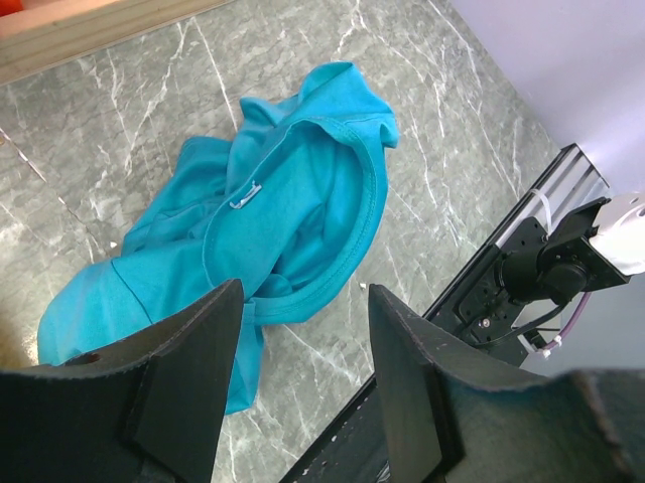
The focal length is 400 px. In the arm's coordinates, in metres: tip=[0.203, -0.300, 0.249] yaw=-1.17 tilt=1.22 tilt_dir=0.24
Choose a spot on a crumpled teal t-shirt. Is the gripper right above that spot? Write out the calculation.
Crumpled teal t-shirt: at (293, 201)
Where the gripper would land: (212, 334)
Gap right in the picture ≈ 0.037 m
Gap up in the picture ≈ 0.095 m
Picture right, in the arm's axes = (cos(yaw), sin(yaw)) = (cos(-1.17), sin(-1.17)) = (0.390, -0.921)
Picture up, in the arm's axes = (-sin(yaw), cos(yaw)) = (0.921, 0.390)
Move = gap right · picture right + gap up · picture up = 0.037 · (0.390, -0.921) + 0.095 · (0.921, 0.390) = (0.102, 0.003) m
Target = tip + move = (0.203, -0.300) + (0.102, 0.003) = (0.305, -0.297) m
Distance to move = √(0.102² + 0.003²) = 0.102 m
Lined up (within 0.02 m)? 0.102 ≥ 0.02, so no
